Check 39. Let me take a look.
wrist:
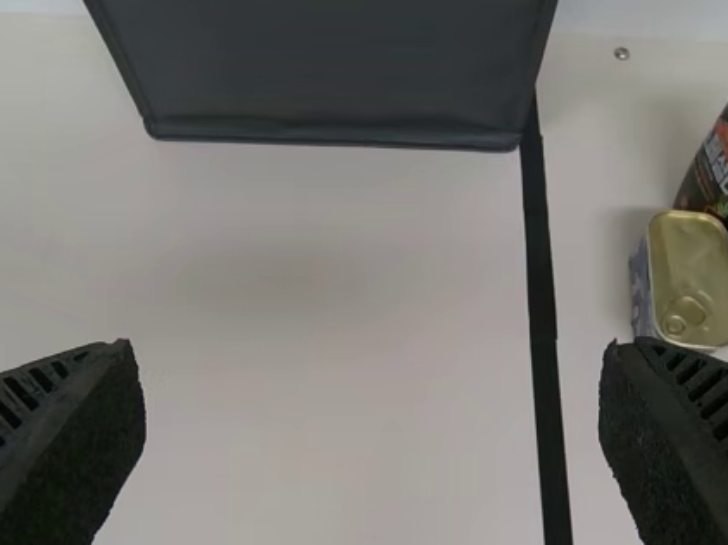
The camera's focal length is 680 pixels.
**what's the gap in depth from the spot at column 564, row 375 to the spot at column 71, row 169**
The spot at column 71, row 169 is 90 mm farther back.

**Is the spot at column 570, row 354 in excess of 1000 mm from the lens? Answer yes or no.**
no

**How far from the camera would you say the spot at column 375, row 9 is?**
Depth: 418 mm.

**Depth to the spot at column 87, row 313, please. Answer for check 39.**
478 mm, roughly.

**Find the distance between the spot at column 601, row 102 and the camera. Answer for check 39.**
The depth is 558 mm.

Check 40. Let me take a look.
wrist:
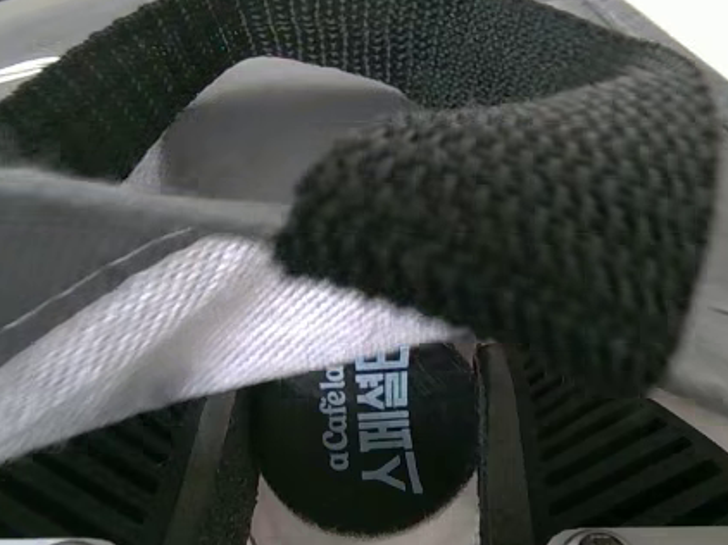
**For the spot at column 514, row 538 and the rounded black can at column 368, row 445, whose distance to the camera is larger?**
The rounded black can at column 368, row 445 is farther.

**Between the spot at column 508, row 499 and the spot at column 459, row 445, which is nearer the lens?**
Looks like the spot at column 508, row 499.

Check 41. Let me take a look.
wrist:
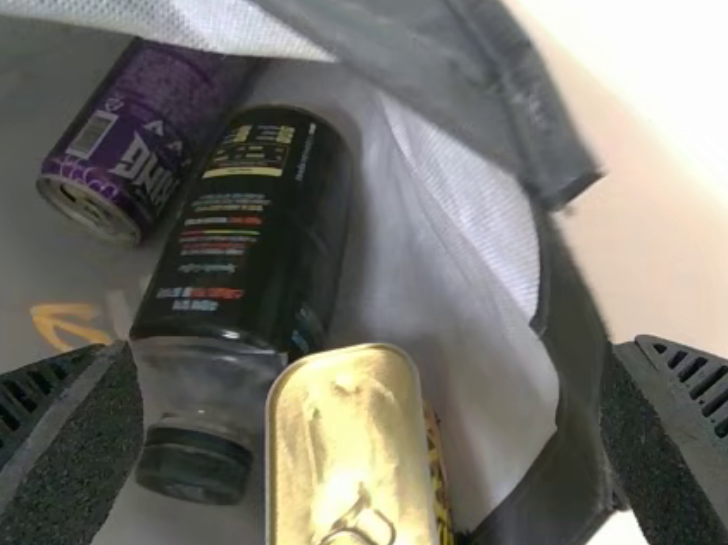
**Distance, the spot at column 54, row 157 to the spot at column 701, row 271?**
Estimated: 289 mm.

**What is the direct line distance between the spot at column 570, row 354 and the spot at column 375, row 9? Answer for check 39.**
About 255 mm.

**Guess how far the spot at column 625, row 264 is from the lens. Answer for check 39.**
Approximately 486 mm.

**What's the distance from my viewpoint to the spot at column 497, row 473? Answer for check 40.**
It's 82 mm away.

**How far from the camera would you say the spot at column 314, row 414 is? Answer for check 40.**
Looks like 108 mm.

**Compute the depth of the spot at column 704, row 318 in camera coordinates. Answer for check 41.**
The camera is 267 mm from the spot at column 704, row 318.

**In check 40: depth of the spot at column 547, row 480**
That's 80 mm.

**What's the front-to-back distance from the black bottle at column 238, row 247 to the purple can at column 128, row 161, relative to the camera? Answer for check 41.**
58 mm.

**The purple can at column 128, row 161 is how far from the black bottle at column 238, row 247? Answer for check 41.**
92 mm

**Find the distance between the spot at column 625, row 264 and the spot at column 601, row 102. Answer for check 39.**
Around 154 mm, point to point.

